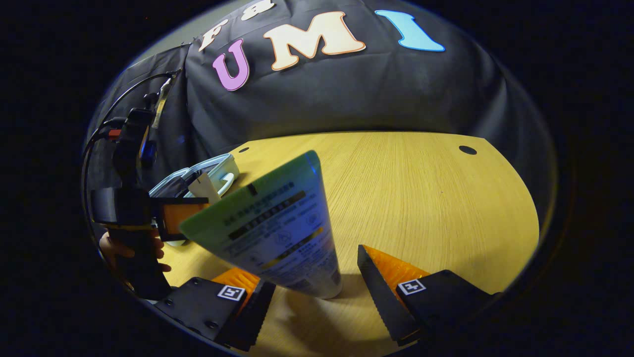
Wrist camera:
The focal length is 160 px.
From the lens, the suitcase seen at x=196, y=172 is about 45.9cm away.
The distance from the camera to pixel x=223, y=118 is 78.4cm.
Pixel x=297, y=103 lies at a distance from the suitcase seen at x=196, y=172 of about 50.9cm.
